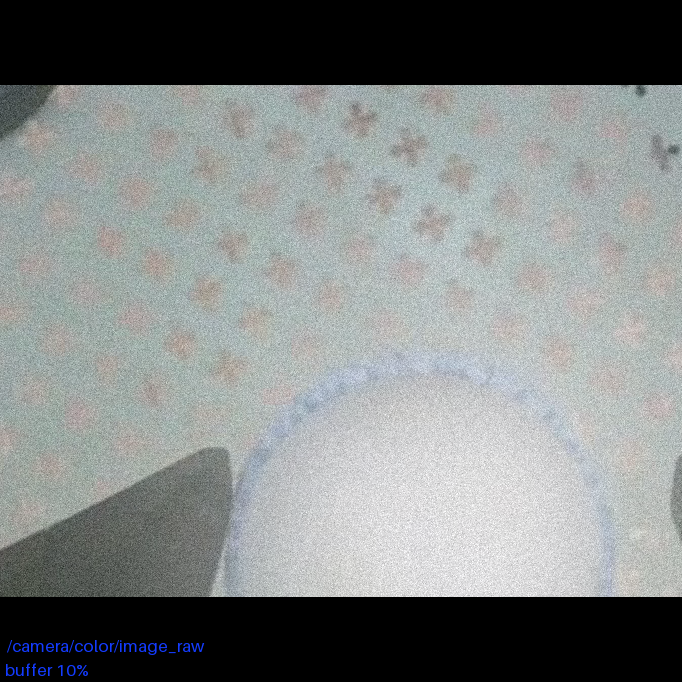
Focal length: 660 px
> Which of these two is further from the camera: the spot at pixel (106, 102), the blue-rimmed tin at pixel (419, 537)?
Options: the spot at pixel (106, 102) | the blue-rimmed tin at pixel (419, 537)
the spot at pixel (106, 102)
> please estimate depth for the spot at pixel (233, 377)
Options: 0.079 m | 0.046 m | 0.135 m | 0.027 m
0.135 m
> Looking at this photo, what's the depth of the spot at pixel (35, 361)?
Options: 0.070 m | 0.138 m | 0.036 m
0.138 m
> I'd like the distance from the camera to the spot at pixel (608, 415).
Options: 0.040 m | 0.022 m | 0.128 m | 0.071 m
0.128 m
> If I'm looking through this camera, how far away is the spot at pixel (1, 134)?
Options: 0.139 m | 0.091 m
0.139 m
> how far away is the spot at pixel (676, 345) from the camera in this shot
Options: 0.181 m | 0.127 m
0.127 m
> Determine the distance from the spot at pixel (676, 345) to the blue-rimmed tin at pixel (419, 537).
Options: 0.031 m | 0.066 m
0.066 m
